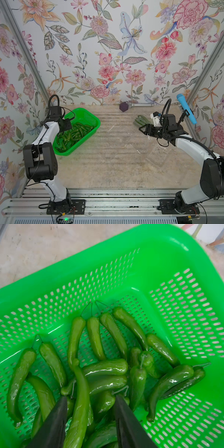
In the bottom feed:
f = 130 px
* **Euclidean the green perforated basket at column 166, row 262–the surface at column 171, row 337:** 0.117m
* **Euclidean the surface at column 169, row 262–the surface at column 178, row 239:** 0.026m
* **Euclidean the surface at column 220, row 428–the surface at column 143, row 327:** 0.155m
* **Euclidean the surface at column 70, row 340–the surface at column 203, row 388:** 0.219m
